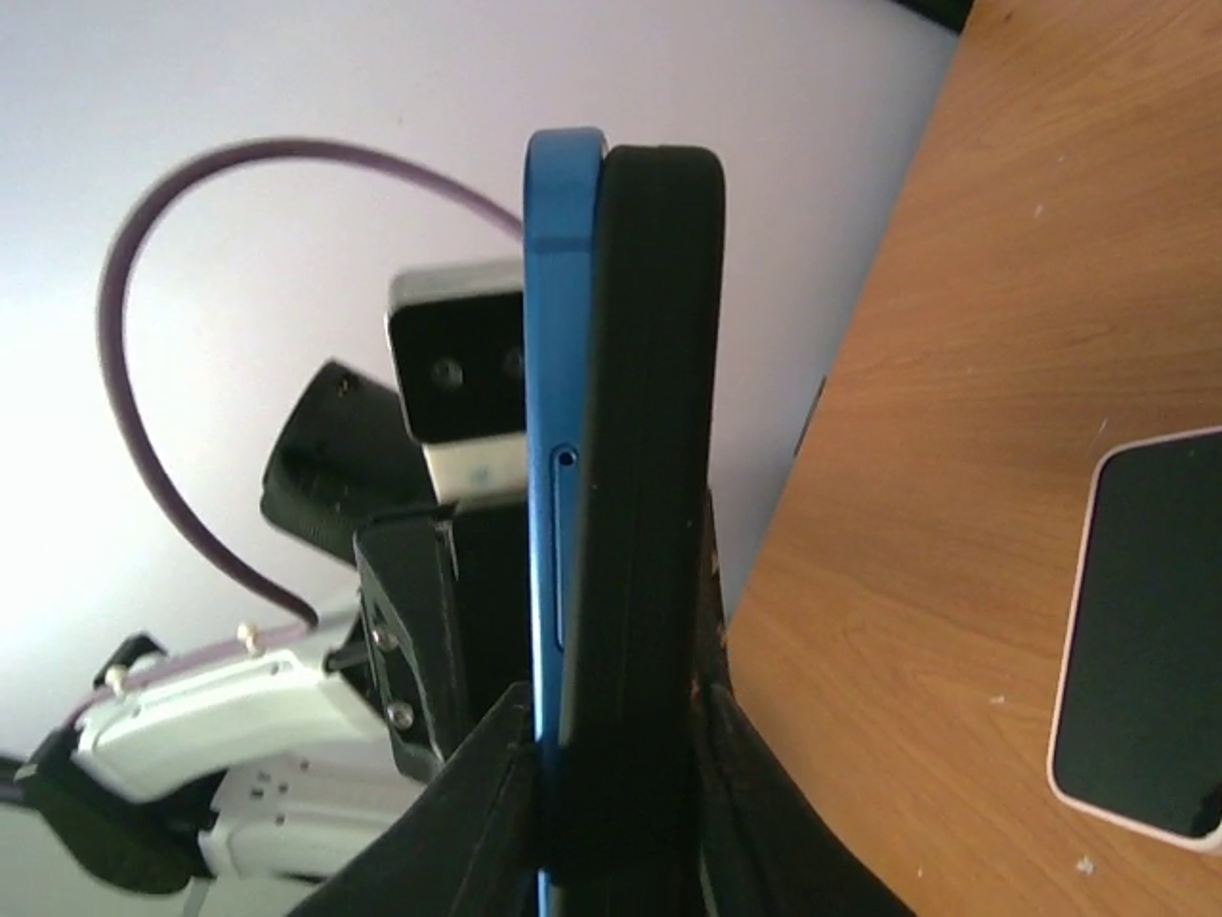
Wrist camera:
**Is the black rubbery phone case at column 659, row 230 more than 2.6 cm wide, edge to edge?**
no

**How long do you think the black rubbery phone case at column 659, row 230 is (centimeters)?**
6.8 cm

**Estimate the camera's range to the black rubbery phone case at column 659, row 230. Give it in centimeters.**
6.9 cm

